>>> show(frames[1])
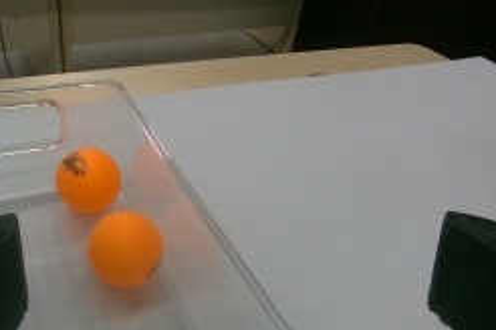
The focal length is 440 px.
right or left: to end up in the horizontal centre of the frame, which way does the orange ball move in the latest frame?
Right.
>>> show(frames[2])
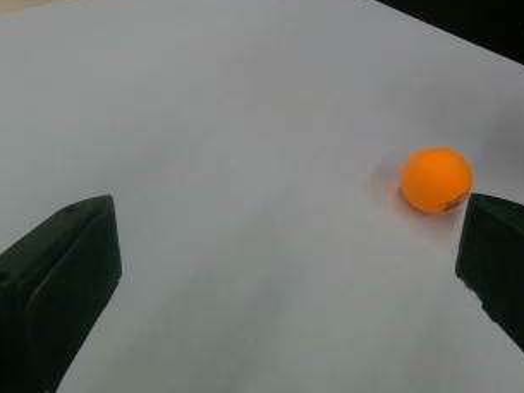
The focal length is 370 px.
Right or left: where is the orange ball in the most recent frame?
Right.
